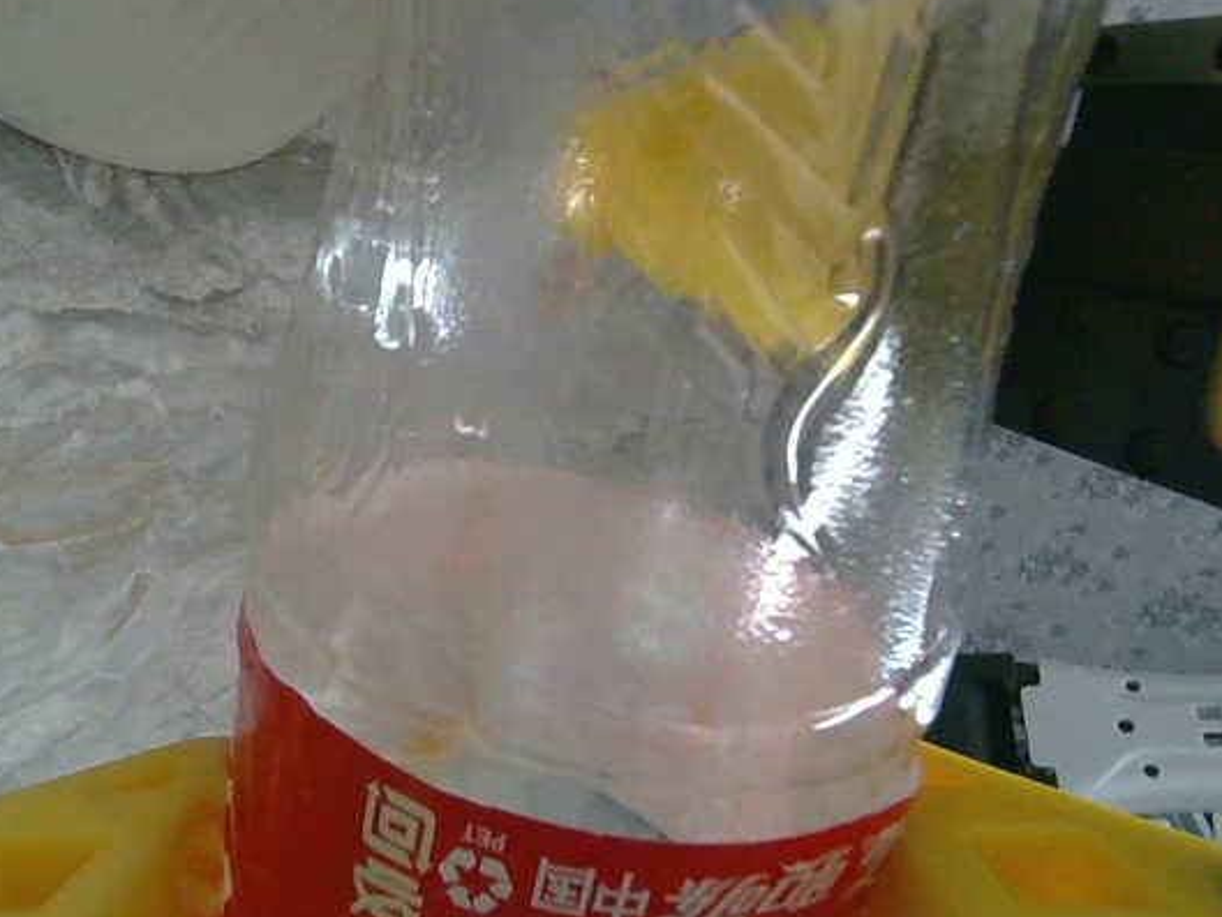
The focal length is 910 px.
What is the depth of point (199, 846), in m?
0.078
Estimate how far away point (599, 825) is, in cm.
5.8
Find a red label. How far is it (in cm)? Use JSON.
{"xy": [379, 883], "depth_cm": 6.1}
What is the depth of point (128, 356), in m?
0.311
